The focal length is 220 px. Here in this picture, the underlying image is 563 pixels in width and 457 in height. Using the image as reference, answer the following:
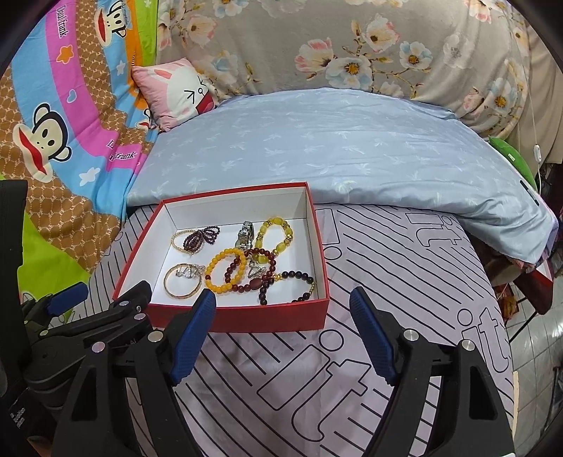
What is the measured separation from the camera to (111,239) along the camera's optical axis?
0.358 metres

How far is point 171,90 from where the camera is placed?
0.642m

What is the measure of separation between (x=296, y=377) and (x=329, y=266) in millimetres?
141

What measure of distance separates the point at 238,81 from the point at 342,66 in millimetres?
499

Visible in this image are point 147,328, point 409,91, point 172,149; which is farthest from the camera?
point 409,91

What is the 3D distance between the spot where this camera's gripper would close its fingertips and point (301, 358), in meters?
0.106

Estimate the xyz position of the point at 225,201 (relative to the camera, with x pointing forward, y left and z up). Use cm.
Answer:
(31.1, 8.5, 5.2)

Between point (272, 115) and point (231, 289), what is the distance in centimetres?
63.2

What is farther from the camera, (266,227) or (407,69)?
(407,69)

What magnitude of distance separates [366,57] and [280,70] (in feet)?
1.320

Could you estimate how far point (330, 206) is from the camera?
349mm

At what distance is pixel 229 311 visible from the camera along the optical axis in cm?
17.3

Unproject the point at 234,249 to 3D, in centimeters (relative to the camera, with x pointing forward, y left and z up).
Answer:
(28.2, 6.3, -1.7)

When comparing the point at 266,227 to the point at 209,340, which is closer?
the point at 209,340

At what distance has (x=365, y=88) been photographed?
808 millimetres

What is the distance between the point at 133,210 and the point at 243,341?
0.405m

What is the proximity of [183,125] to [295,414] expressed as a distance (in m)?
0.919

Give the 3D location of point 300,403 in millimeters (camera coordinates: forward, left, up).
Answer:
(159, -16, -155)

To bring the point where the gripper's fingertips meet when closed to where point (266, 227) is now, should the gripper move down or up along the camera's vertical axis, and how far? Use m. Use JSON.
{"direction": "up", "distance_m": 0.050}

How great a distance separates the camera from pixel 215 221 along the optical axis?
33.5cm

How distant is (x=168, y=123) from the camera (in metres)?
0.695

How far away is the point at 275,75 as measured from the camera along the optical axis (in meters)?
0.815

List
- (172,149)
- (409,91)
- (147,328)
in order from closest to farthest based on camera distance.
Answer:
(147,328) < (172,149) < (409,91)

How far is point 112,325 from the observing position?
0.257 feet

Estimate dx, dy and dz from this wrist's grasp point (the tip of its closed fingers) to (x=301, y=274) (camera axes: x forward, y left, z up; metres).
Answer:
(0.128, -0.021, -0.008)

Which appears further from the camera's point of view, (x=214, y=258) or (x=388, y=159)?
(x=388, y=159)

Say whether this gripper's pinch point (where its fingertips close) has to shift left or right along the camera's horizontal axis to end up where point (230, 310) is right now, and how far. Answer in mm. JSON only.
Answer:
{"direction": "left", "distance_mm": 45}
